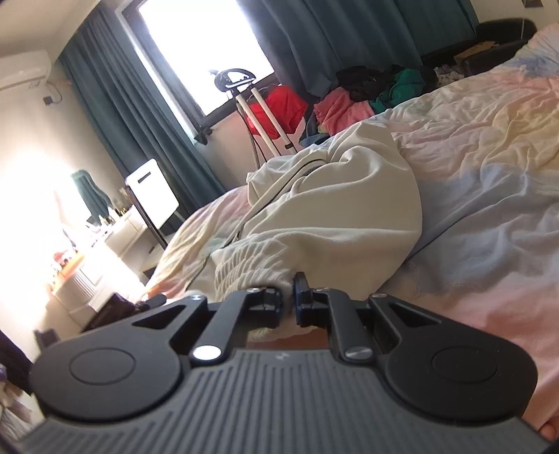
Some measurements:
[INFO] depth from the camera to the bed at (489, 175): 29.3 cm
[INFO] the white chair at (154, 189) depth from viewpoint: 142.3 cm
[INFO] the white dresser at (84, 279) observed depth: 98.9 cm
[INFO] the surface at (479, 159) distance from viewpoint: 33.9 cm
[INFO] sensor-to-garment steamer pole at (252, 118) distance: 120.3 cm
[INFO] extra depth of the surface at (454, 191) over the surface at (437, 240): 4.5 cm
